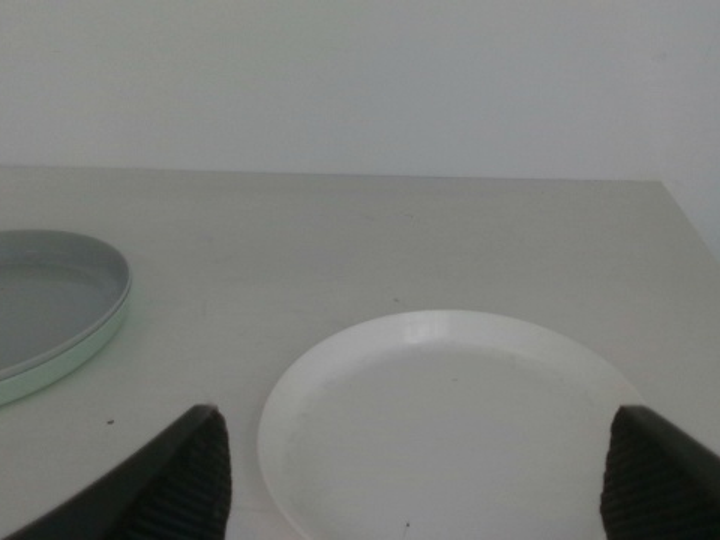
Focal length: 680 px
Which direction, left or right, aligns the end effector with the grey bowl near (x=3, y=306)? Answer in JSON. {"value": "left"}
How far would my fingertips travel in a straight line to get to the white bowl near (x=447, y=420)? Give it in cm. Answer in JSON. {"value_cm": 23.1}
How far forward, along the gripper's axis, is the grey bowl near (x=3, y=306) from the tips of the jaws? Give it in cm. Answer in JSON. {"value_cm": 30.9}
